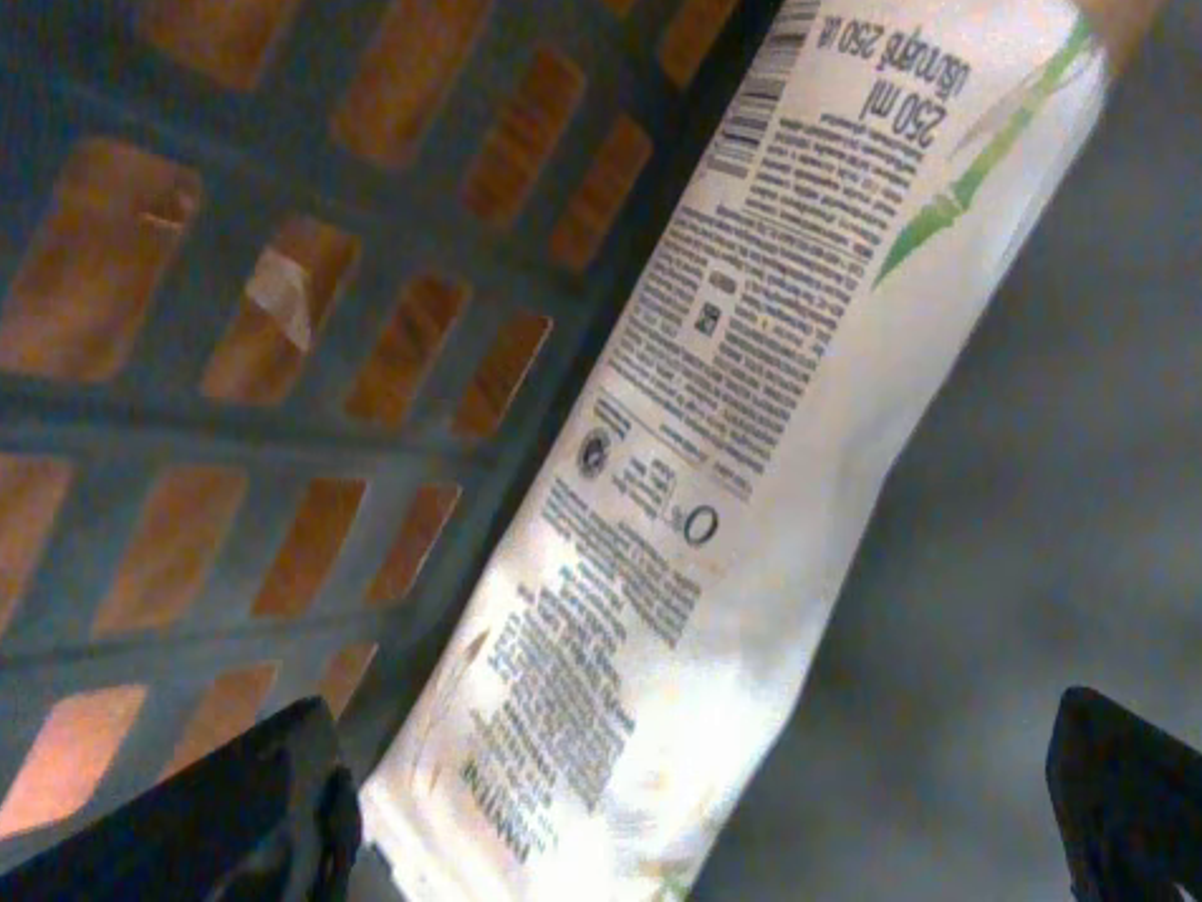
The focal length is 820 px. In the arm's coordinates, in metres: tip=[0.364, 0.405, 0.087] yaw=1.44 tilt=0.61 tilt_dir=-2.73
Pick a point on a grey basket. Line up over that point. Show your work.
Grey basket: at (193, 322)
Spot straight below the gripper: (748, 697)
Error right in the picture ≈ -0.061 m
Error up in the picture ≈ 0.049 m
Picture right, in the arm's axes = (cos(yaw), sin(yaw)) = (cos(1.44), sin(1.44)) = (0.130, 0.991)
Picture up, in the arm's axes = (-sin(yaw), cos(yaw)) = (-0.991, 0.130)
Move = error right · picture right + error up · picture up = -0.061 · (0.130, 0.991) + 0.049 · (-0.991, 0.130) = (-0.056, -0.054) m
Goal = tip + move = (0.364, 0.405) + (-0.056, -0.054) = (0.308, 0.351) m
Distance to move = √((-0.056)² + (-0.054)²) = 0.078 m
Already lined up (within 0.02 m)? 0.078 ≥ 0.02, so no
